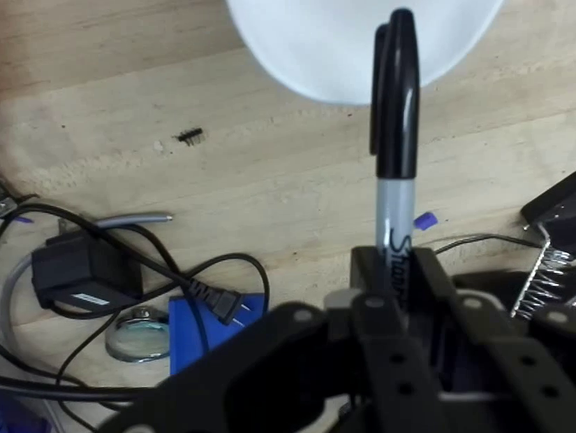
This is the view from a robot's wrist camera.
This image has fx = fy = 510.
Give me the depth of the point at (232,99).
29.5 centimeters.
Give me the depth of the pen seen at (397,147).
15.3 centimeters.
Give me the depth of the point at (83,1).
24.8 centimeters.
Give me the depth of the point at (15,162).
30.3 centimeters.
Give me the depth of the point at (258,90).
29.2 centimeters.
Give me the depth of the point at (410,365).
9.4 centimeters.
